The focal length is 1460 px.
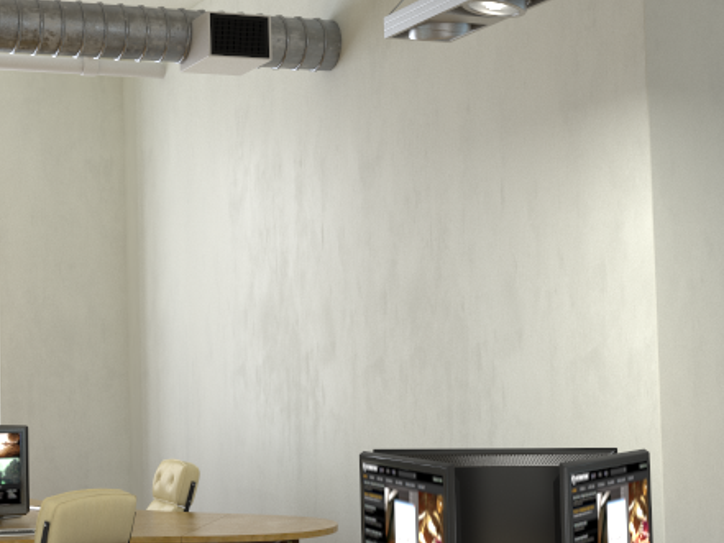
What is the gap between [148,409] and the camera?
1212cm

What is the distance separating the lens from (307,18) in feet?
29.9

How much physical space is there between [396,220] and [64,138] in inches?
193

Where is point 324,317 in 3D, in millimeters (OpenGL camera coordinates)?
(-247, -292, -9281)

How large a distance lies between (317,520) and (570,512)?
4134 mm

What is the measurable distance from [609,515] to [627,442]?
221cm

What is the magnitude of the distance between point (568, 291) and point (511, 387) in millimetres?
670

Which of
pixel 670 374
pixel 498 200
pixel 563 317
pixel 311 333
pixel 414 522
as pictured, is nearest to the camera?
pixel 414 522

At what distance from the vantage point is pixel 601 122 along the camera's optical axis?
687 centimetres

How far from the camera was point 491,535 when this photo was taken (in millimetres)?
4978

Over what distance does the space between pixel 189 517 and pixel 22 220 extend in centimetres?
467

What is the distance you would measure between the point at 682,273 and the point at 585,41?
3.89ft

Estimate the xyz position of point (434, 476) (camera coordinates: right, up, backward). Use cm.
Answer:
(20, -60, -431)

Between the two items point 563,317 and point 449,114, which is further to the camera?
point 449,114

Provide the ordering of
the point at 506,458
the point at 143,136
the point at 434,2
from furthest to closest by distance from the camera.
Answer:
1. the point at 143,136
2. the point at 434,2
3. the point at 506,458

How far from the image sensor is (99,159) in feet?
41.4

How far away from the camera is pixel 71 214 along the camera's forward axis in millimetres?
12441

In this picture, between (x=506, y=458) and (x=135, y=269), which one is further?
(x=135, y=269)

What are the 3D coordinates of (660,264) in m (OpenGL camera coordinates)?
(1.27, 0.02, -6.56)

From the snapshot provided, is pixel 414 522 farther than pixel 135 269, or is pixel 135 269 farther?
pixel 135 269

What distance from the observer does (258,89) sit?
33.5 feet

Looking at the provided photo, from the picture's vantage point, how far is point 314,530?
766 centimetres

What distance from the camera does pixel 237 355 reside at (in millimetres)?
10483
